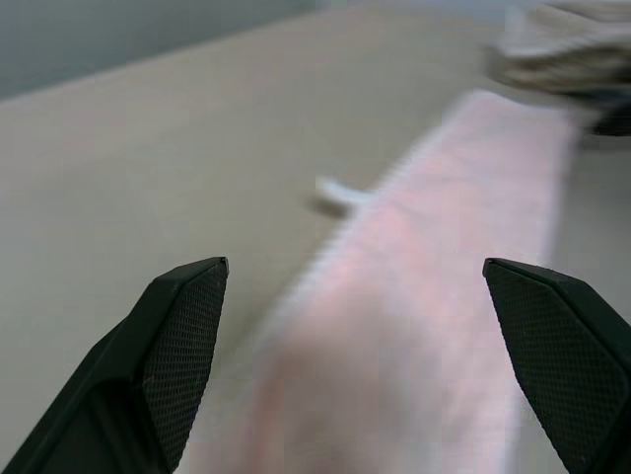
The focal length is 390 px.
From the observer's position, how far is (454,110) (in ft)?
1.228

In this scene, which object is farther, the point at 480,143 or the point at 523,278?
the point at 480,143

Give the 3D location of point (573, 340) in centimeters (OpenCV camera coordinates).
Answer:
(4.6, 1.8, 6.9)

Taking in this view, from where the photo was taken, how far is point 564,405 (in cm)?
7.1

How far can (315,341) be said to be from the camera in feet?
0.601

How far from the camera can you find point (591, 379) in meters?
0.065

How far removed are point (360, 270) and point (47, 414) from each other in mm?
174

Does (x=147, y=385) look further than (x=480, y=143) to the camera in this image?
No

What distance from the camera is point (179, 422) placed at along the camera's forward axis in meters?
0.072

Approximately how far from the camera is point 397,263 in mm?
220

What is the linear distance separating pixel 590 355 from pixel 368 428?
103 mm

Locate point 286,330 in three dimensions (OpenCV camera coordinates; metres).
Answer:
(-0.014, 0.044, 0.188)

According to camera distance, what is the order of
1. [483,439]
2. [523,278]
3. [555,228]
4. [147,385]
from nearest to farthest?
[147,385] → [523,278] → [483,439] → [555,228]

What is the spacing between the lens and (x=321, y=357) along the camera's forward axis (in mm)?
176

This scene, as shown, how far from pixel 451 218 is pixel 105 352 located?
22.4 centimetres

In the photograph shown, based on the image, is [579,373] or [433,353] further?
[433,353]

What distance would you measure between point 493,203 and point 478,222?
2.4 cm

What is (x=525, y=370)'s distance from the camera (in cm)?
8.5

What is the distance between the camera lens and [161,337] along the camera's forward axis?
0.212 feet

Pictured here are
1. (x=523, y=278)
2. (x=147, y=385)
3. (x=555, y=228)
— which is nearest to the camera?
(x=147, y=385)

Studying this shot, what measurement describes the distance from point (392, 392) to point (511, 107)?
332mm

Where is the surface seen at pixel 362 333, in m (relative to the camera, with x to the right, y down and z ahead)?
(0.022, 0.045, 0.186)

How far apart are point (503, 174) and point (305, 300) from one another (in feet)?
0.599
